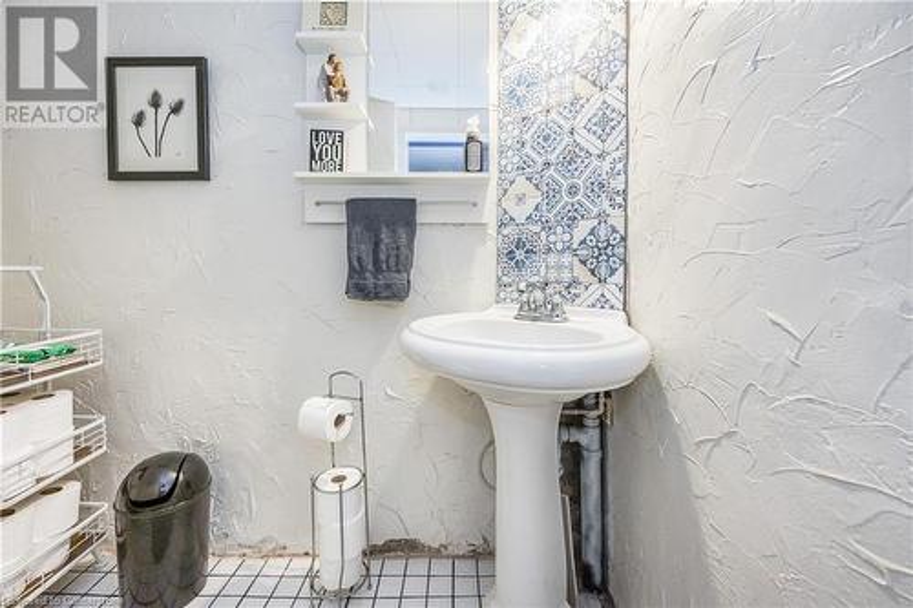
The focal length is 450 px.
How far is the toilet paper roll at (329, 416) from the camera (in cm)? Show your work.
Edges: (297, 419), (354, 419)
Actual span: about 14.9 cm
Span in the image = 354 - 297 = 57 px
Depth = focal length * actual span / span in the image = 450 * 14.9 / 57 = 117.6 cm
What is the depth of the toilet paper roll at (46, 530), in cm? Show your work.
Edges: (54, 485), (54, 569)
Actual span: about 21.1 cm
Span in the image = 569 - 485 = 84 px
Depth = focal length * actual span / span in the image = 450 * 21.1 / 84 = 113.0 cm
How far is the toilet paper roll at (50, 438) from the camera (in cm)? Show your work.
Edges: (52, 392), (51, 474)
Actual span: about 20.5 cm
Span in the image = sqrt((52 - 51)^2 + (474 - 392)^2) = 82 px
Depth = focal length * actual span / span in the image = 450 * 20.5 / 82 = 112.5 cm
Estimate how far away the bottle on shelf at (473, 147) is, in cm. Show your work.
Edges: (474, 116), (473, 172)
Actual span: about 15.6 cm
Span in the image = sqrt((474 - 473)^2 + (172 - 116)^2) = 56 px
Depth = focal length * actual span / span in the image = 450 * 15.6 / 56 = 125.4 cm
